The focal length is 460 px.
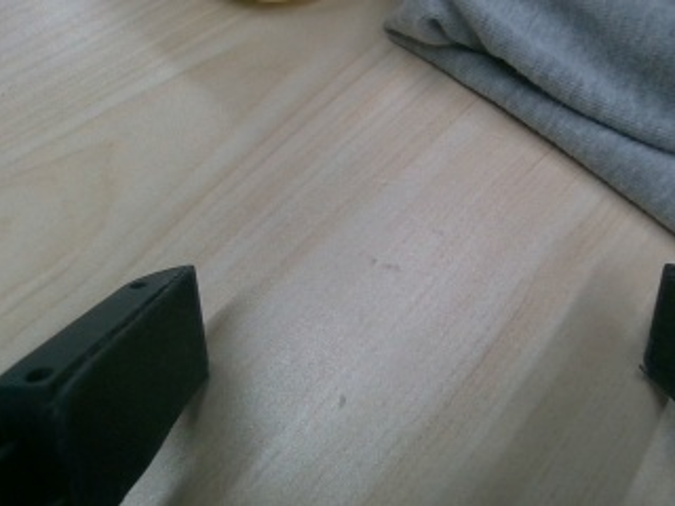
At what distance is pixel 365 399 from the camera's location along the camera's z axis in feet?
0.31

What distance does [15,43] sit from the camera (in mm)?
151

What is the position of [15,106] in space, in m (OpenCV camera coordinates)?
(-0.091, -0.042, 0.138)

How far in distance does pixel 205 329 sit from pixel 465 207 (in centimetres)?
6.8

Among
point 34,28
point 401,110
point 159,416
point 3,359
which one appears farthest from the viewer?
point 34,28

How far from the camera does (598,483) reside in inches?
3.31

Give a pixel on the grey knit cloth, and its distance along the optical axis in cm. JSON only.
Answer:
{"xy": [671, 117], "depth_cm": 10.0}

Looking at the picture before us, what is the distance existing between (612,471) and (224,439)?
77 mm

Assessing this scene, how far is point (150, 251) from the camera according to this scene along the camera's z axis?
0.374 ft

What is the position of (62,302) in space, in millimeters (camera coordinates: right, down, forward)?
(-62, 11, 110)

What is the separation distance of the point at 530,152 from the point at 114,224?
0.11 metres

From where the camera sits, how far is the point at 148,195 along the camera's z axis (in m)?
0.12

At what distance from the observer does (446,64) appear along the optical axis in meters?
0.13

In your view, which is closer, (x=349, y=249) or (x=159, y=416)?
(x=159, y=416)

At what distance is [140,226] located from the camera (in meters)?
0.12

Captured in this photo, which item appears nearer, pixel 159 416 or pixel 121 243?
pixel 159 416

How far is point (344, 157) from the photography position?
0.402ft

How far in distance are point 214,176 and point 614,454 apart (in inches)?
4.41
